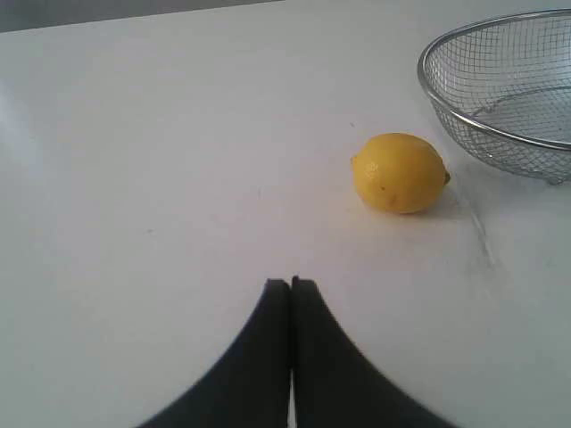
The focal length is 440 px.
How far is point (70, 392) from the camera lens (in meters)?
0.227

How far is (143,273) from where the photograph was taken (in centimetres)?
28.5

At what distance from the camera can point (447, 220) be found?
0.308 metres

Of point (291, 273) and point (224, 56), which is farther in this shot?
point (224, 56)

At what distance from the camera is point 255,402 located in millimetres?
65

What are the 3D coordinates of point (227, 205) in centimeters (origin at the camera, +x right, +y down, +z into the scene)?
(-4.3, 0.8, 33.1)

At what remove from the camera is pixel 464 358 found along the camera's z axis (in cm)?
23.1

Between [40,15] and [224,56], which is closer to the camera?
[224,56]

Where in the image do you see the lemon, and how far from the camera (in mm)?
[400,172], 278 mm

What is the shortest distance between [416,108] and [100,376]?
0.340 meters

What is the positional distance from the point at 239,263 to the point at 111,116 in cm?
24.4

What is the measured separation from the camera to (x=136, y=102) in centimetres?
46.1

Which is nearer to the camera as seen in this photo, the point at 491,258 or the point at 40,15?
the point at 491,258

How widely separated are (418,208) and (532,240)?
7.6 cm

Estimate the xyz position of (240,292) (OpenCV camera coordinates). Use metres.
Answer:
(-0.027, 0.060, 0.270)

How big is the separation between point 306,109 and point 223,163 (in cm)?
11.0

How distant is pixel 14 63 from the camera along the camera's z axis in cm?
55.6

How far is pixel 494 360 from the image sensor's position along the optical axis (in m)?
0.229
